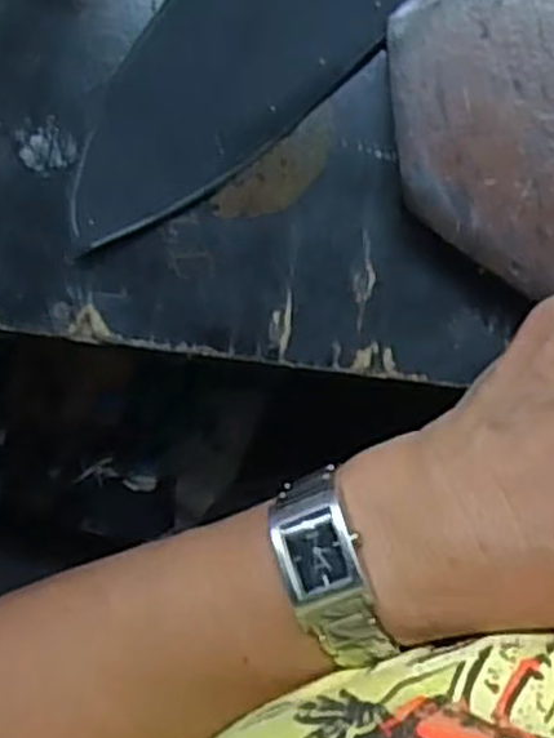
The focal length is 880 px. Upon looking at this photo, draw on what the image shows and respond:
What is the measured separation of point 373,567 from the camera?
239 mm

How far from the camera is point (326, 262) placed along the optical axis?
29.9 cm

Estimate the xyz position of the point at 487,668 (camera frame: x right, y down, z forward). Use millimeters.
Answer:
(53, 75, 226)

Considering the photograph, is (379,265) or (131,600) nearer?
(131,600)

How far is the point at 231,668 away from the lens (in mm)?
255

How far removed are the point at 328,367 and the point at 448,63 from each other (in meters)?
0.106

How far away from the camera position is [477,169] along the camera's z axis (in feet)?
0.895

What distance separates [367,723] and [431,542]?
0.163ft

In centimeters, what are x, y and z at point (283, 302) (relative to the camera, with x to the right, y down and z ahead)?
(0.2, -2.3, 30.1)

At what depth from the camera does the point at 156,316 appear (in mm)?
306

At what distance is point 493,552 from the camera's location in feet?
0.745

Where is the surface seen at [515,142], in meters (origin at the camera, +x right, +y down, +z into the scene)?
(0.075, -0.071, 0.272)

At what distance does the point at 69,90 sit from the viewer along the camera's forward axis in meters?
0.309

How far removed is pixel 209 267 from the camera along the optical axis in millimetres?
305

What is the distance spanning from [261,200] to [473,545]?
13.7cm

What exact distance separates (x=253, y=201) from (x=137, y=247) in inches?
1.71

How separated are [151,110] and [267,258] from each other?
0.216ft

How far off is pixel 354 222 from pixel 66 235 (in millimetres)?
100

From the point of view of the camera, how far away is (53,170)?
311 mm

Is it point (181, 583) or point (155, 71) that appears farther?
point (155, 71)

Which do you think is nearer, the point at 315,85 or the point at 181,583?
the point at 181,583
